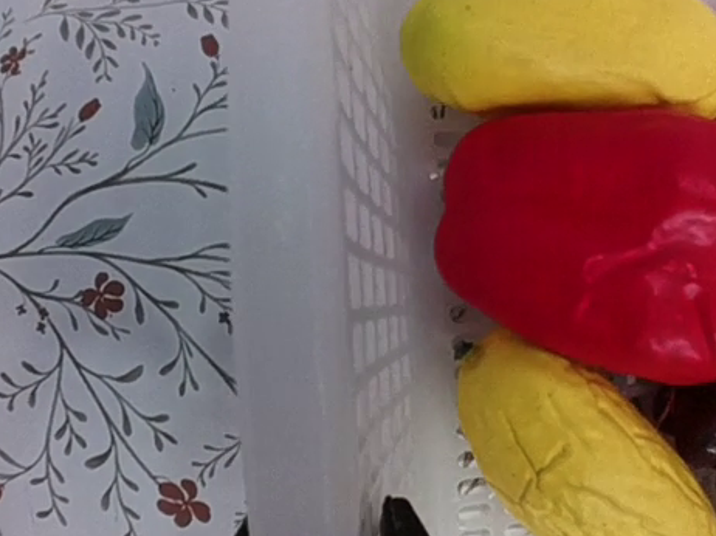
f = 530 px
- Could you check if the basket near (306, 48) is to the left or right of the red pepper in this image?
- Left
- In this wrist-camera image, is the basket near (306, 48) farther from the camera than the red pepper or closer to it?
- Closer
- As seen in the frame, should the basket near (306, 48) be carried up or down to reach the red pepper?
- Down
